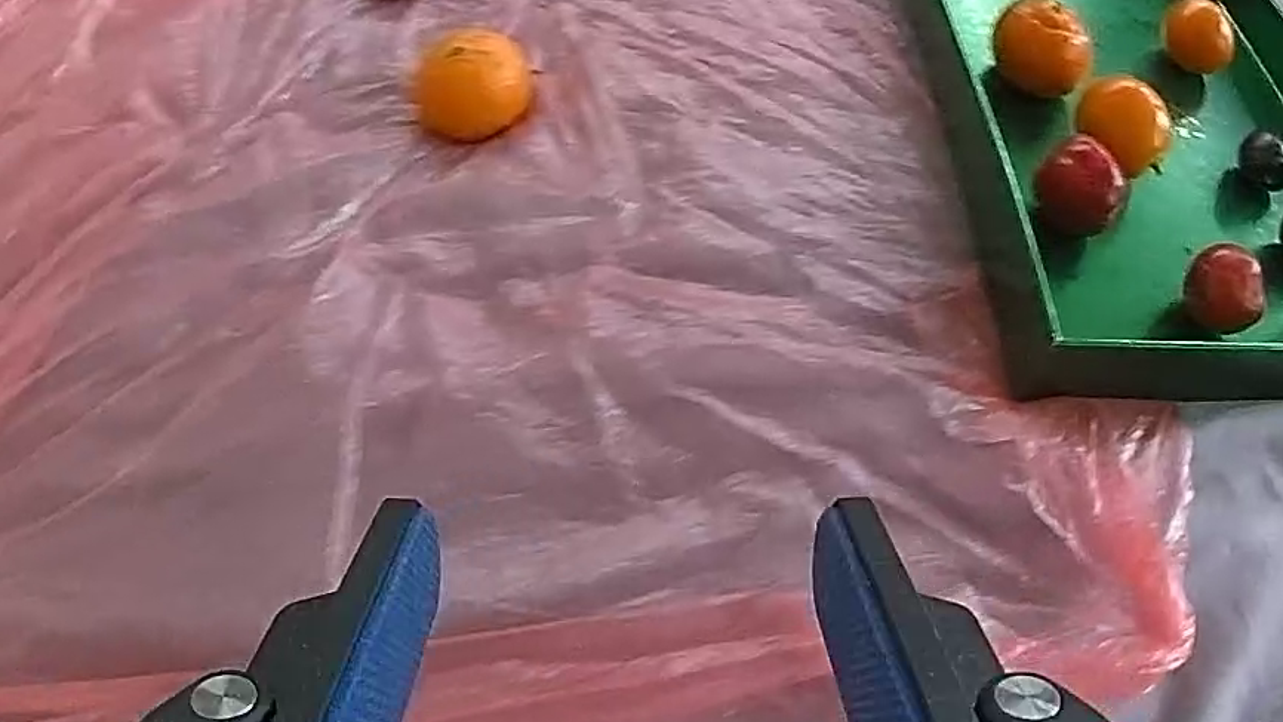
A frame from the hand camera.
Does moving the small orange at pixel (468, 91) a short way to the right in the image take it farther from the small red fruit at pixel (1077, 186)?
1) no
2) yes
1
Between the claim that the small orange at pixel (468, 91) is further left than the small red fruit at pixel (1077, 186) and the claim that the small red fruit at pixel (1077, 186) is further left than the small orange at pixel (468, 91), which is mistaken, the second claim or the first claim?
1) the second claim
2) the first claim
1
